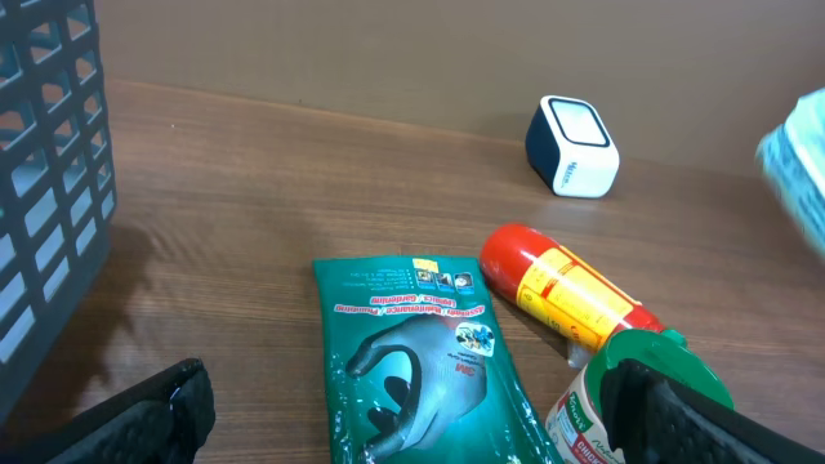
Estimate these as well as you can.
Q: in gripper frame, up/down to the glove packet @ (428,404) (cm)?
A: down: 12.6 cm
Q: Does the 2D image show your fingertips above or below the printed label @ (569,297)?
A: below
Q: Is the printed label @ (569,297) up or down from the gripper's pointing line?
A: down
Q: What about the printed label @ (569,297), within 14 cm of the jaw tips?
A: no
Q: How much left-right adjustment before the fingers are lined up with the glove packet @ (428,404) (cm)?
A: right: 0.9 cm
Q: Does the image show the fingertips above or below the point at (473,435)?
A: above
